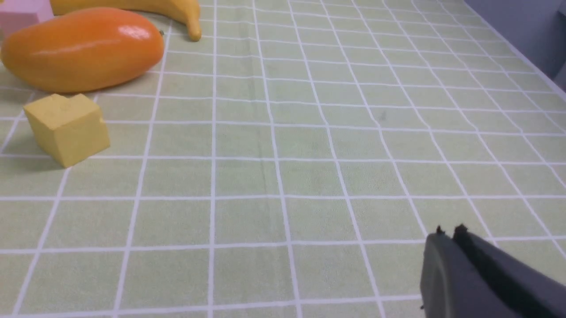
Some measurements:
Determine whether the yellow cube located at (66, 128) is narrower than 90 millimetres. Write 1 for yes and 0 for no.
1
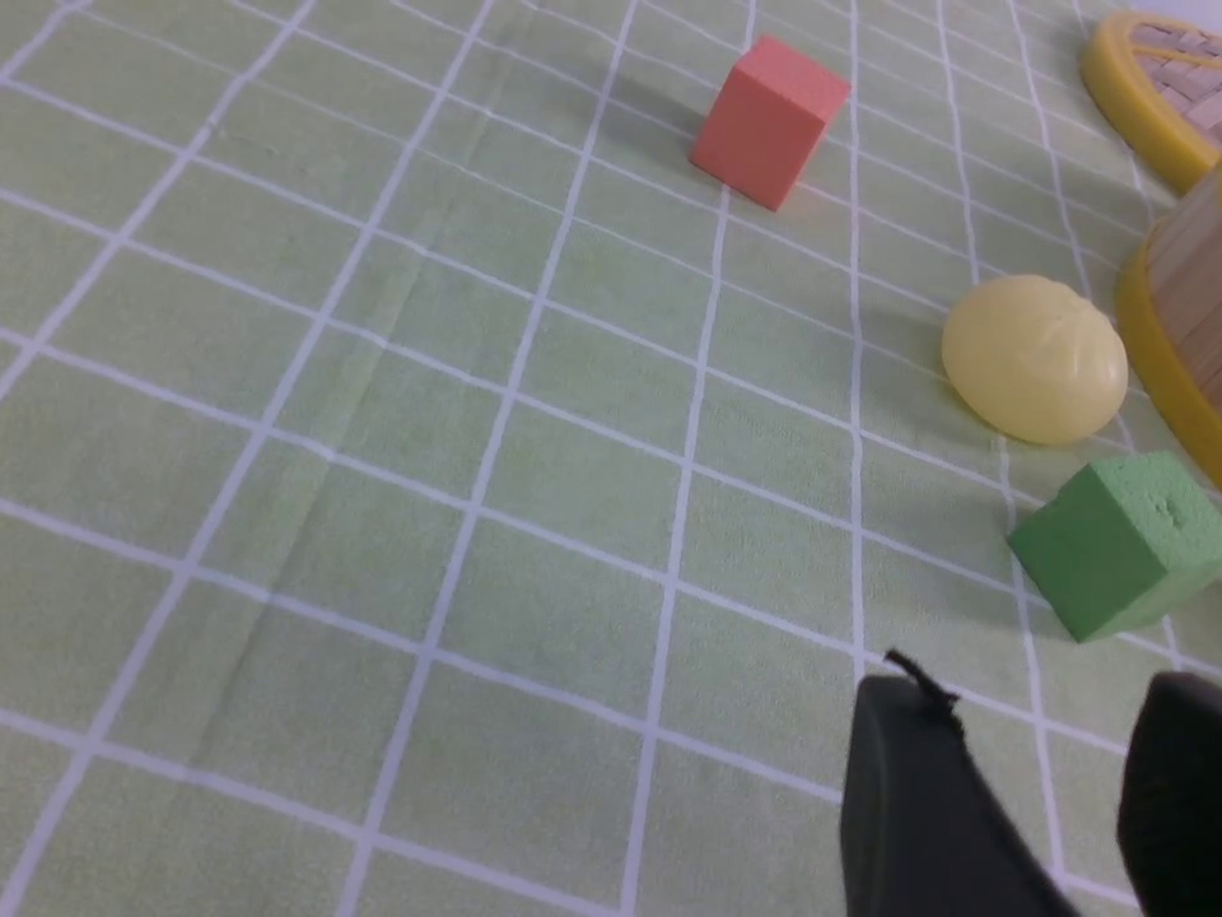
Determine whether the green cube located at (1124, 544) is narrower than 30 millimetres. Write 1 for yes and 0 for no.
0
